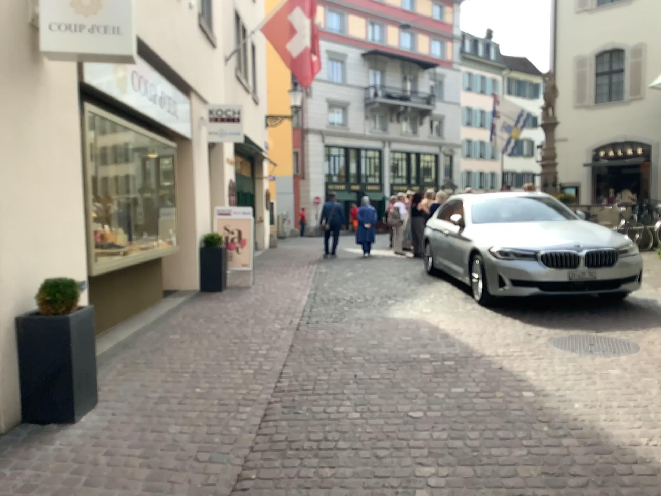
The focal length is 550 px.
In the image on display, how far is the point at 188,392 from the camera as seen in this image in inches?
159

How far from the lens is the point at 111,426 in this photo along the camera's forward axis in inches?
135

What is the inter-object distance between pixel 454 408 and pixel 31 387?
2701mm

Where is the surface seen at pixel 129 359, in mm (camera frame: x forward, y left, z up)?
(4859, 1745, -987)

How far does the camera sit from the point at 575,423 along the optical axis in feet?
10.4

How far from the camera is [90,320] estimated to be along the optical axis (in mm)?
3762

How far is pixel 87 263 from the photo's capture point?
4789mm

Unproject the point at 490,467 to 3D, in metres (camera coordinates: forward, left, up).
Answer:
(2.73, -0.83, -1.10)

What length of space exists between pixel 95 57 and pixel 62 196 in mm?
1062

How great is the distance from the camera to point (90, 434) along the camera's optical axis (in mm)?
3303

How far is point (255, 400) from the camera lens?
385 centimetres

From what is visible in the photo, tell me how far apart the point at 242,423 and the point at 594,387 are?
237 cm

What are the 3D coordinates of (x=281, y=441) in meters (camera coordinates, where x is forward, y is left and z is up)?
(3.18, 0.25, -1.13)

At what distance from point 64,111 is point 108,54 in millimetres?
564

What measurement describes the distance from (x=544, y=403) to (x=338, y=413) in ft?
4.35

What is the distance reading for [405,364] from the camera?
4.50m

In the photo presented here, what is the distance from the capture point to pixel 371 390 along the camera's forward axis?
392 cm
